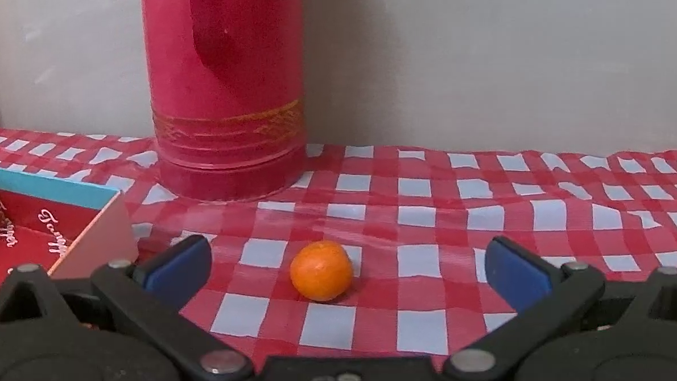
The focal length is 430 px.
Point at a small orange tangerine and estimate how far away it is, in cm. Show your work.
Location: (320, 270)
Endpoints: (298, 293), (346, 250)
Apparent span = √((346 - 298)² + (293 - 250)²) = 64 px
Real span ≈ 4.0 cm
Depth = focal length · real span / apparent span = 430 · 4.0 / 64 = 26.9 cm
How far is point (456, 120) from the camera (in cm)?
48.3
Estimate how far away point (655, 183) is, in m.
0.394
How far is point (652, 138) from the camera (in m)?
0.467
